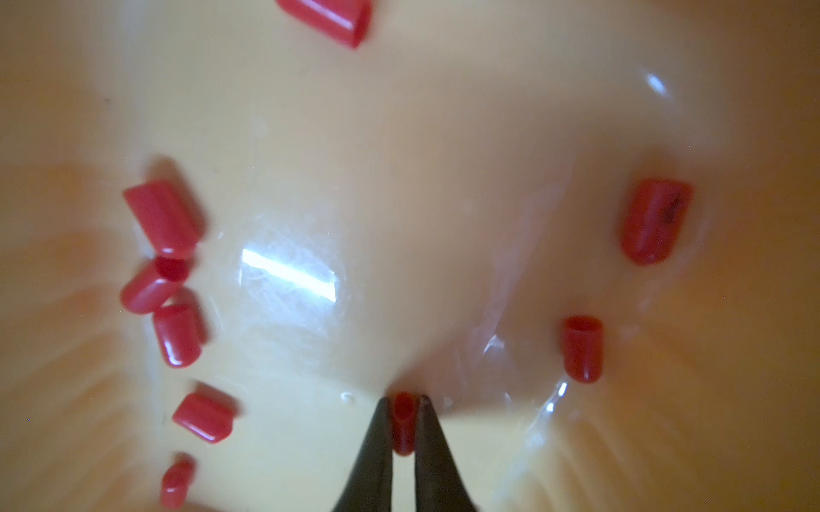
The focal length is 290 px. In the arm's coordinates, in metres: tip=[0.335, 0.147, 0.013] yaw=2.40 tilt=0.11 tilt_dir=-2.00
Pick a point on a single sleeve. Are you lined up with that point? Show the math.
Single sleeve: pixel (403, 439)
Going straight down, the gripper lands at: (404, 415)
Error right in the image ≈ 0.000 m
Error up in the image ≈ -0.001 m
Image right, in the arm's axes = (cos(yaw), sin(yaw)) = (cos(2.40), sin(2.40)) = (-0.737, 0.675)
Image up, in the arm's axes = (-sin(yaw), cos(yaw)) = (-0.675, -0.737)
Move = error right × image right + error up × image up = 0.000 × (-0.737, 0.675) + (-0.001) × (-0.675, -0.737) = (0.001, 0.001) m
New position = tip + move = (0.335, 0.147) + (0.001, 0.001) = (0.336, 0.148) m
Distance to move = √(0.001² + 0.001²) = 0.001 m
Lined up (within 0.02 m)? 0.001 < 0.02, so yes
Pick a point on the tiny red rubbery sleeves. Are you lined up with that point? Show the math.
Tiny red rubbery sleeves: pixel (177, 335)
Going straight down, the gripper lands at: (404, 415)
Error right in the image ≈ -0.064 m
Error up in the image ≈ 0.030 m
Image right, in the arm's axes = (cos(yaw), sin(yaw)) = (cos(2.40), sin(2.40)) = (-0.737, 0.675)
Image up, in the arm's axes = (-sin(yaw), cos(yaw)) = (-0.675, -0.737)
Move = error right × image right + error up × image up = -0.064 × (-0.737, 0.675) + 0.030 × (-0.675, -0.737) = (0.027, -0.065) m
New position = tip + move = (0.335, 0.147) + (0.027, -0.065) = (0.362, 0.082) m
Distance to move = √(0.027² + (-0.065)²) = 0.070 m
Lined up (within 0.02 m)? 0.070 ≥ 0.02, so no
